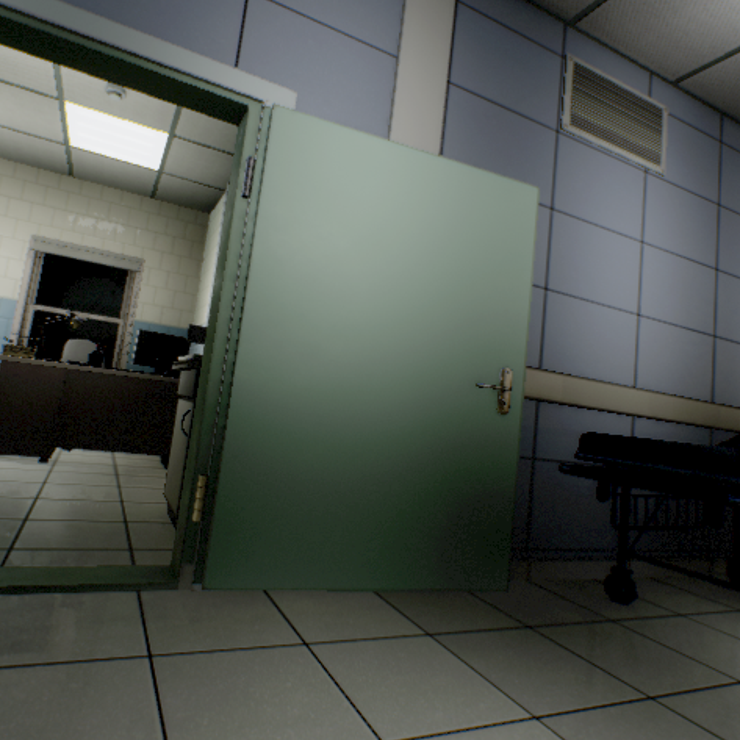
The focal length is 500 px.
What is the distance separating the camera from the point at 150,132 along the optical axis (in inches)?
186

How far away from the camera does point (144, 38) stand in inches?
74.3

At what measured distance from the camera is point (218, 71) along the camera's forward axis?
6.68ft

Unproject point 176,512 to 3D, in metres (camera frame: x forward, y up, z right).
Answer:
(2.64, -0.76, -1.05)

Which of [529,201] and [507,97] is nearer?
[529,201]

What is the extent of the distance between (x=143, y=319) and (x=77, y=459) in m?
2.46

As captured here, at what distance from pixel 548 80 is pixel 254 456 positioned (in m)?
2.80

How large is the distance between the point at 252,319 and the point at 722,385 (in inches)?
137

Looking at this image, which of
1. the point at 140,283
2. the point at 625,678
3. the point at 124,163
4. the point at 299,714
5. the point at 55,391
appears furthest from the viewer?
the point at 140,283

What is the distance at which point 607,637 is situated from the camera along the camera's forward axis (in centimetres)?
222

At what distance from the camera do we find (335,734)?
127 cm

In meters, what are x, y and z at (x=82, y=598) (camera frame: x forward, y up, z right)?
(1.75, -0.82, -1.04)

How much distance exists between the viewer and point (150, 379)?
176 inches

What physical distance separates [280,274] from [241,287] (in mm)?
175

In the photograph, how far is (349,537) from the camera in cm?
218

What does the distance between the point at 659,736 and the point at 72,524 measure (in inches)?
102

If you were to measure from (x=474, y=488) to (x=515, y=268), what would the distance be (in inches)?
43.6

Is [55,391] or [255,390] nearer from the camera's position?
[255,390]

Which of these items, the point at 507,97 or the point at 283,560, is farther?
the point at 507,97

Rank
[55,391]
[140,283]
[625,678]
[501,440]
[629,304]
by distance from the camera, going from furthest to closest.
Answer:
[140,283] > [55,391] > [629,304] > [501,440] > [625,678]

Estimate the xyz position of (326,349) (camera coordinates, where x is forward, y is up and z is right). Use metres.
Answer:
(2.16, 0.09, -0.20)

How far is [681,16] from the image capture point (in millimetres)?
3021

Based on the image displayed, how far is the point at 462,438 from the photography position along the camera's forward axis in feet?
7.97
